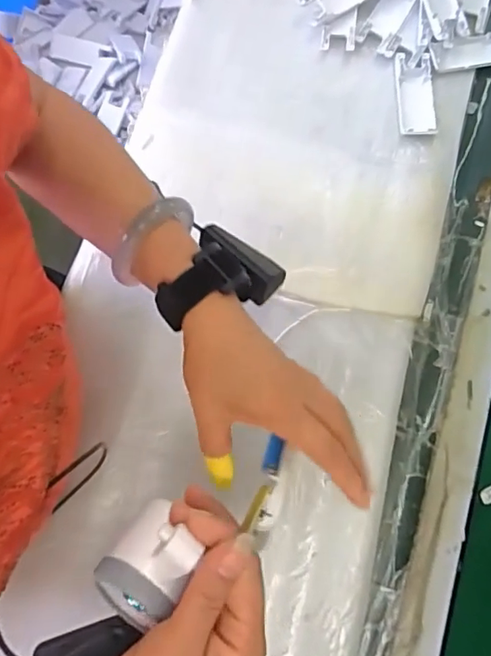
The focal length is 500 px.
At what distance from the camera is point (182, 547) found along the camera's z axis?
0.291 meters

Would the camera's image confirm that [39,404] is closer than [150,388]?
Yes

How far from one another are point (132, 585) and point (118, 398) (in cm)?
21.5

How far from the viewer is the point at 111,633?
13.15 inches

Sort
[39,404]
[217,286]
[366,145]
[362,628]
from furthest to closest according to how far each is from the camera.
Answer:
[366,145]
[362,628]
[217,286]
[39,404]

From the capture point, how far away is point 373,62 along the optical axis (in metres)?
0.553

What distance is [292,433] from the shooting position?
332mm

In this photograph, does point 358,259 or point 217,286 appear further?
point 358,259

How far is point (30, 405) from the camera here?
27.7cm

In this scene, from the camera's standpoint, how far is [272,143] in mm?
530

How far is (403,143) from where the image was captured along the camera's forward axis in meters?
0.529

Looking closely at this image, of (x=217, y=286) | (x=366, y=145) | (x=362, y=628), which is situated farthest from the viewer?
(x=366, y=145)

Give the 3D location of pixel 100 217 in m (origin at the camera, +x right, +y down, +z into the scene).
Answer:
(-0.099, -0.077, 0.342)

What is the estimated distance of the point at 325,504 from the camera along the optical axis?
0.483 meters

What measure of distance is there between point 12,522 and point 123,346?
21.9cm

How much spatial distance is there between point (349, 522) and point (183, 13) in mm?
579

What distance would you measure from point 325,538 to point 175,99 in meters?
0.474

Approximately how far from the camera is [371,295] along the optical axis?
51.0 centimetres

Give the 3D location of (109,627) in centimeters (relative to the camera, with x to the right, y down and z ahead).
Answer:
(-8.2, 17.9, 33.7)

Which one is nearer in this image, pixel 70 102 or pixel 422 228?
pixel 70 102

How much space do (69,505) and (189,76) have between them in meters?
0.466

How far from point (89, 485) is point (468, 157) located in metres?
0.520

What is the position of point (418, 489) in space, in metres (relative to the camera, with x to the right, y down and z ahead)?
(0.165, 0.150, 0.494)
